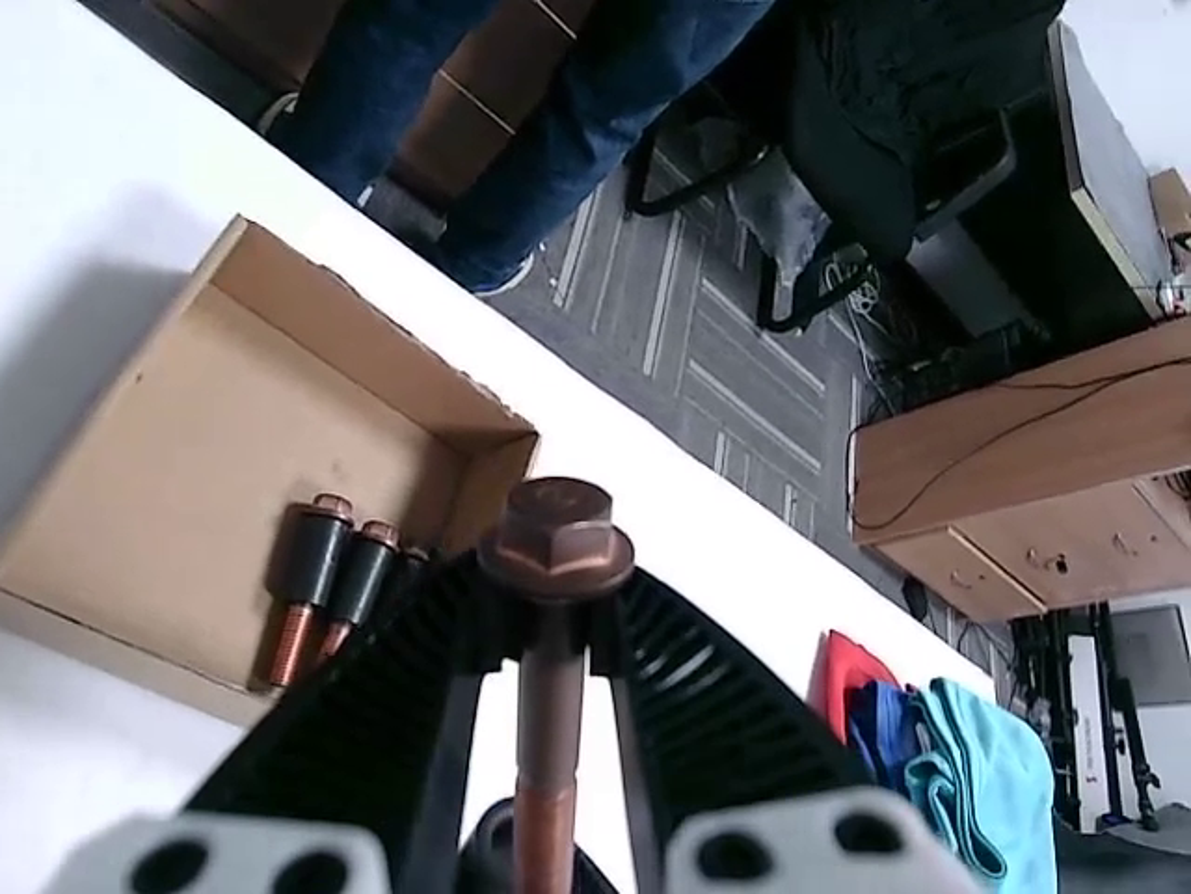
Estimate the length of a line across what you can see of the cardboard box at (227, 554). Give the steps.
Physical size ~ 16.6 cm
Edge pixels: (135, 681), (395, 327)
Apparent size = sqrt((395 - 135)**2 + (681 - 327)**2) = 439 px
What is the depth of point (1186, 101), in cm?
226.3
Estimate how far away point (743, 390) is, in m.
2.053
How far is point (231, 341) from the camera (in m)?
0.364
